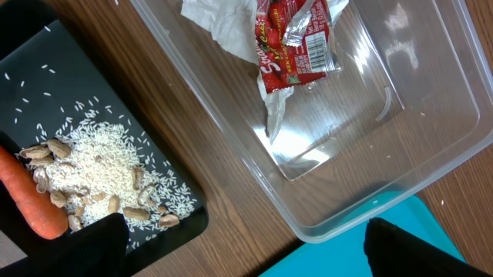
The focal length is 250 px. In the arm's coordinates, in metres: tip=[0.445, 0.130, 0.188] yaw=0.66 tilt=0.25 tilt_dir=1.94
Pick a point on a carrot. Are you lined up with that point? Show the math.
Carrot: at (45, 218)
Spot straight below the gripper: (237, 155)
Offset right in the picture ≈ -0.205 m
Offset up in the picture ≈ -0.089 m
Picture right, in the arm's axes = (cos(yaw), sin(yaw)) = (cos(0.66), sin(0.66)) = (0.790, 0.613)
Picture up, in the arm's axes = (-sin(yaw), cos(yaw)) = (-0.613, 0.790)
Move = offset right × picture right + offset up × picture up = -0.205 × (0.790, 0.613) + (-0.089) × (-0.613, 0.790) = (-0.107, -0.196) m
Target = tip + move = (0.445, 0.130) + (-0.107, -0.196) = (0.338, -0.066) m
Length of the move = √((-0.107)² + (-0.196)²) = 0.223 m
Lined up (within 0.02 m)? 0.223 ≥ 0.02, so no
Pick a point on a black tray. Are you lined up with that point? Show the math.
Black tray: at (38, 45)
Spot straight below the gripper: (237, 155)
Offset right in the picture ≈ -0.197 m
Offset up in the picture ≈ 0.091 m
Picture right, in the arm's axes = (cos(yaw), sin(yaw)) = (cos(0.66), sin(0.66)) = (0.790, 0.613)
Picture up, in the arm's axes = (-sin(yaw), cos(yaw)) = (-0.613, 0.790)
Move = offset right × picture right + offset up × picture up = -0.197 × (0.790, 0.613) + 0.091 × (-0.613, 0.790) = (-0.211, -0.049) m
Target = tip + move = (0.445, 0.130) + (-0.211, -0.049) = (0.234, 0.081) m
Length of the move = √((-0.211)² + (-0.049)²) = 0.217 m
Lined up (within 0.02 m)? 0.217 ≥ 0.02, so no
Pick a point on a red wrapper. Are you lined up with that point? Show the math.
Red wrapper: at (293, 65)
Spot straight below the gripper: (237, 155)
Offset right in the picture ≈ 0.050 m
Offset up in the picture ≈ 0.069 m
Picture right, in the arm's axes = (cos(yaw), sin(yaw)) = (cos(0.66), sin(0.66)) = (0.790, 0.613)
Picture up, in the arm's axes = (-sin(yaw), cos(yaw)) = (-0.613, 0.790)
Move = offset right × picture right + offset up × picture up = 0.050 × (0.790, 0.613) + 0.069 × (-0.613, 0.790) = (-0.003, 0.085) m
Target = tip + move = (0.445, 0.130) + (-0.003, 0.085) = (0.442, 0.215) m
Length of the move = √((-0.003)² + 0.085²) = 0.085 m
Lined up (within 0.02 m)? 0.085 ≥ 0.02, so no
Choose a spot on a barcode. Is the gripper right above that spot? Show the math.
Barcode: at (316, 41)
Spot straight below the gripper: (237, 155)
Offset right in the picture ≈ 0.069 m
Offset up in the picture ≈ 0.089 m
Picture right, in the arm's axes = (cos(yaw), sin(yaw)) = (cos(0.66), sin(0.66)) = (0.790, 0.613)
Picture up, in the arm's axes = (-sin(yaw), cos(yaw)) = (-0.613, 0.790)
Move = offset right × picture right + offset up × picture up = 0.069 × (0.790, 0.613) + 0.089 × (-0.613, 0.790) = (0.000, 0.113) m
Target = tip + move = (0.445, 0.130) + (0.000, 0.113) = (0.445, 0.243) m
Length of the move = √(0.000² + 0.113²) = 0.113 m
Lined up (within 0.02 m)? 0.113 ≥ 0.02, so no
